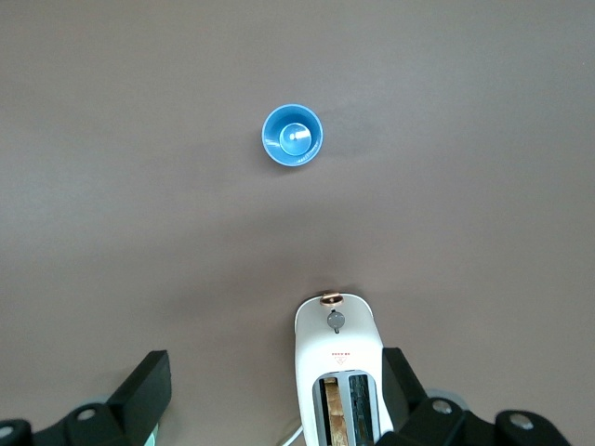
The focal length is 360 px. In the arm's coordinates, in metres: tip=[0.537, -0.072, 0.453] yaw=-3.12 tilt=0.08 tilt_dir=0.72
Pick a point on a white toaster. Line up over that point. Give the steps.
White toaster: at (339, 373)
Where the gripper would land: (306, 215)
Error right in the picture ≈ 0.049 m
Error up in the picture ≈ -0.199 m
Picture right, in the arm's axes = (cos(yaw), sin(yaw)) = (cos(-3.12), sin(-3.12)) = (-1.000, -0.022)
Picture up, in the arm's axes = (-sin(yaw), cos(yaw)) = (0.022, -1.000)
Move = error right · picture right + error up · picture up = 0.049 · (-1.000, -0.022) + (-0.199) · (0.022, -1.000) = (-0.053, 0.198) m
New position = tip + move = (0.537, -0.072) + (-0.053, 0.198) = (0.484, 0.126) m
Distance to move = √((-0.053)² + 0.198²) = 0.205 m
Already lined up (within 0.02 m)? 0.205 ≥ 0.02, so no
